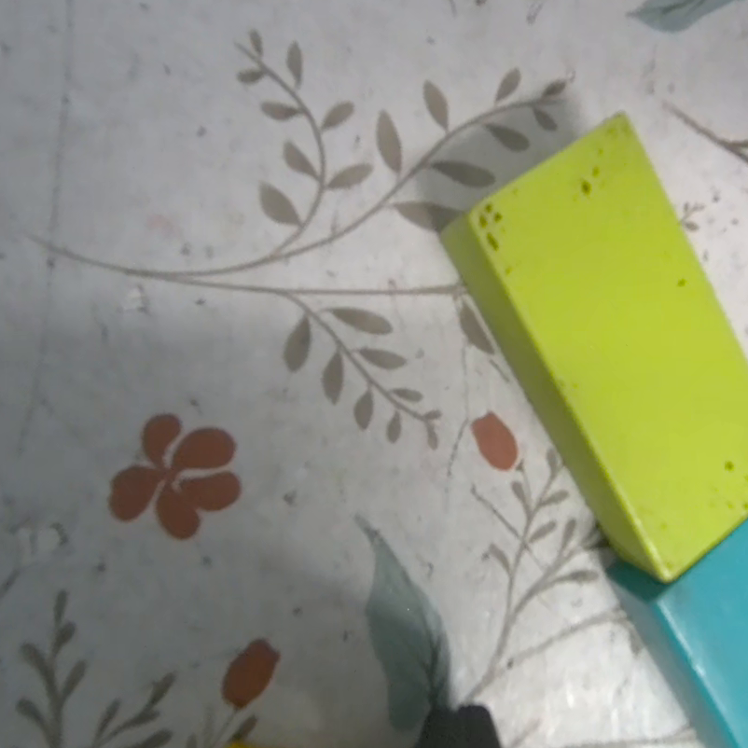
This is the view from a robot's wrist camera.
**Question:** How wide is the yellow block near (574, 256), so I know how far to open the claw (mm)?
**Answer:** 32 millimetres.

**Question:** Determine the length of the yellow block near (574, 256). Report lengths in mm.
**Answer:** 59 millimetres.

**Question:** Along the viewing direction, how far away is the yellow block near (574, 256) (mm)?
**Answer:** 89 millimetres.

